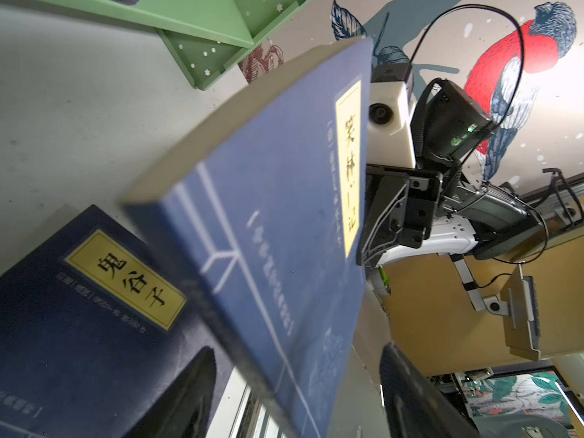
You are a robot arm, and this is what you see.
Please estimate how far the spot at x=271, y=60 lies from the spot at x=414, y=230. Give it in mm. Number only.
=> 604
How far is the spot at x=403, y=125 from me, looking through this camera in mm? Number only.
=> 195
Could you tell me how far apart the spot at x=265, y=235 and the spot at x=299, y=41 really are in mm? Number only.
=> 696
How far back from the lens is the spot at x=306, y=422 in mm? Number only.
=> 114
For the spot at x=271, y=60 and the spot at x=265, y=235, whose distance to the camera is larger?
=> spot at x=271, y=60
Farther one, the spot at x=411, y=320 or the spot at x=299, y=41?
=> spot at x=411, y=320
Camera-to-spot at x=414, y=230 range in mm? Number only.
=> 236
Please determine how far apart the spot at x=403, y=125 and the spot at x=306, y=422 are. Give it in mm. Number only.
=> 195
